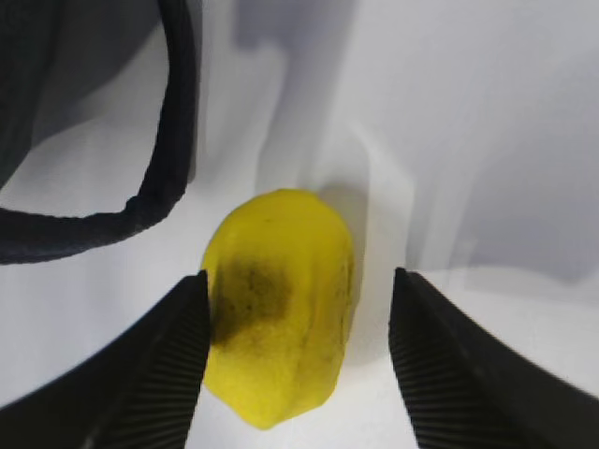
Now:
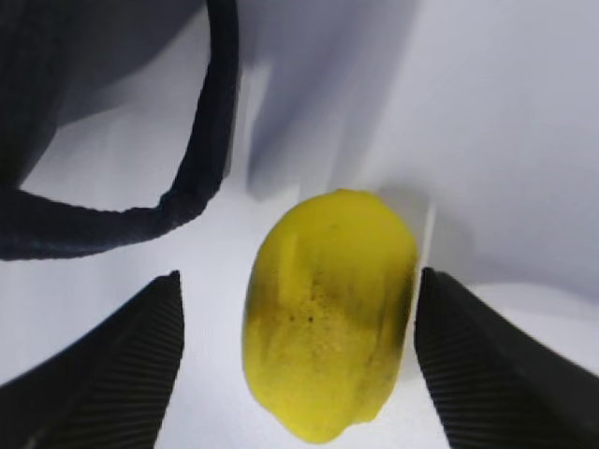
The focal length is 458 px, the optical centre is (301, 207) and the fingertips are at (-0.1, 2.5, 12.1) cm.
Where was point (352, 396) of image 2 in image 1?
[291, 377]
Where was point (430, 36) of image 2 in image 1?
[368, 37]
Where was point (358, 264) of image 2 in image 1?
[292, 254]
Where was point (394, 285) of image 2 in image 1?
[328, 273]
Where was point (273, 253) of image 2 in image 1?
[216, 249]
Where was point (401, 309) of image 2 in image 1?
[333, 294]
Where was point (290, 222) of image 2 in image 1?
[233, 220]
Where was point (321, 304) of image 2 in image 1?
[258, 292]
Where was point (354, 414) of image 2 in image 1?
[295, 396]
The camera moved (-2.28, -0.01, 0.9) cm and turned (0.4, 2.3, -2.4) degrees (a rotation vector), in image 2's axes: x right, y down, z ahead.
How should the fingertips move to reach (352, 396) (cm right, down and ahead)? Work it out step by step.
Match in image 1: (291, 377)
Lens distortion: small
Without the rotation = (291, 377) rotated by (-0.4, -2.3, 2.4) degrees = (265, 380)
Shift in x = 265 - 352 = -87 px
Pixels from centre = 265 - 301 = -36 px
Depth = (focal length · move right - pixels from centre · move ahead) / shift = (458 · (-2.28) - (-36) · 0.9) / (-87) = (-1044.24 - (-32.4)) / (-87) = -1011.84 / (-87) = 11.6 cm
Right of the camera = (x - centre x) · depth / focal length = (352 - 301) · 11.6 / 458 = 1.3 cm
Down from the camera = (y - centre y) · depth / focal length = (396 - 207) · 11.6 / 458 = 4.8 cm
From the fingertips = (right, down, depth) - fingertips = (1.3, 4.8, 11.6) - (-0.1, 2.5, 12.1) = (1.4, 2.3, -0.5) cm
Would closing now pinch that exact spot? maybe
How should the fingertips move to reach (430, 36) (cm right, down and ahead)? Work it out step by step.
Match in image 1: (368, 37)
Lens distortion: small
Without the rotation = (368, 37) rotated by (-0.4, -2.3, 2.4) degrees = (356, 44)
Shift in x = 356 - 430 = -74 px
Pixels from centre = 356 - 301 = 55 px
Depth = (focal length · move right - pixels from centre · move ahead) / shift = (458 · (-2.28) - 55 · 0.9) / (-74) = (-1044.24 - 49.5) / (-74) = -1093.74 / (-74) = 14.8 cm
Right of the camera = (x - centre x) · depth / focal length = (430 - 301) · 14.8 / 458 = 4.2 cm
Down from the camera = (y - centre y) · depth / focal length = (36 - 207) · 14.8 / 458 = -5.5 cm
From the fingertips = (right, down, depth) - fingertips = (4.2, -5.5, 14.8) - (-0.1, 2.5, 12.1) = (4.3, -8.0, 2.7) cm
Would closing now pinch that exact spot? no
